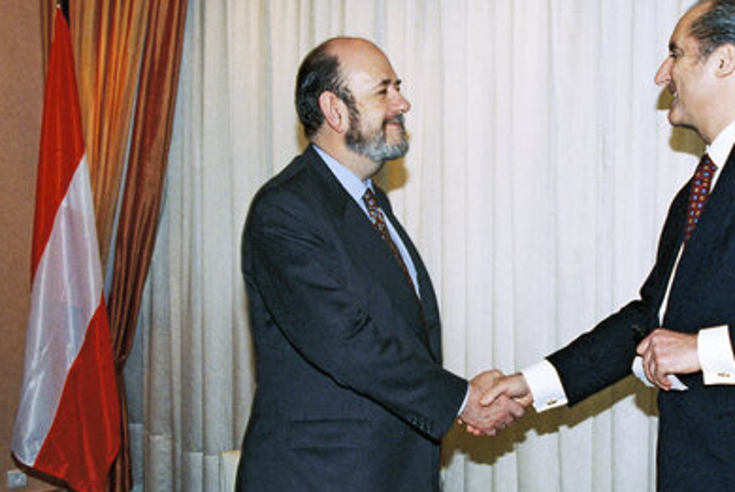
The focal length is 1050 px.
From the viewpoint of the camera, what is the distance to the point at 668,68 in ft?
7.85

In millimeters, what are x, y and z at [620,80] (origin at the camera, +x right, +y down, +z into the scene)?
(845, -555, 3473)

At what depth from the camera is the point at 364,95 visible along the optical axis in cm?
275

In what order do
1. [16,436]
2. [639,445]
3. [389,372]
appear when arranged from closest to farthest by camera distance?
[389,372] → [639,445] → [16,436]

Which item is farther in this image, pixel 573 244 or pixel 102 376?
pixel 102 376

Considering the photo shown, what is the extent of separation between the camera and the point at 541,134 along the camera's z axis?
373 centimetres

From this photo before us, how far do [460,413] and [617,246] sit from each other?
1080 millimetres

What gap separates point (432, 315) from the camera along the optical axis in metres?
2.82

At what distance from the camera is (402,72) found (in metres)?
4.28

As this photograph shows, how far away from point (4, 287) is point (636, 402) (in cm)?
391

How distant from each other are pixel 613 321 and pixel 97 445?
3231mm

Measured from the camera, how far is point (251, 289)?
2.69 meters

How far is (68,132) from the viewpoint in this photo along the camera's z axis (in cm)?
524

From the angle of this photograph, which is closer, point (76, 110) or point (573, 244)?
point (573, 244)

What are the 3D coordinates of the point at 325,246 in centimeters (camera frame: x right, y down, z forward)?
(-10, 0, 256)

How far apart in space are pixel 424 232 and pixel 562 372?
1482mm

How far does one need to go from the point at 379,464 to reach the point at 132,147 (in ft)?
11.3

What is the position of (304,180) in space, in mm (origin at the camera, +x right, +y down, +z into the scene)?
(-151, -160, 2638)

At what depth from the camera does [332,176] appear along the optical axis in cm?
268

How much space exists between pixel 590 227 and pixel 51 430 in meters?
2.89

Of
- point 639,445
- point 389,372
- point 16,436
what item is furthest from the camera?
point 16,436

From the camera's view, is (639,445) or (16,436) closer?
(639,445)

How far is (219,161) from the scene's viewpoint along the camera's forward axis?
5197 mm
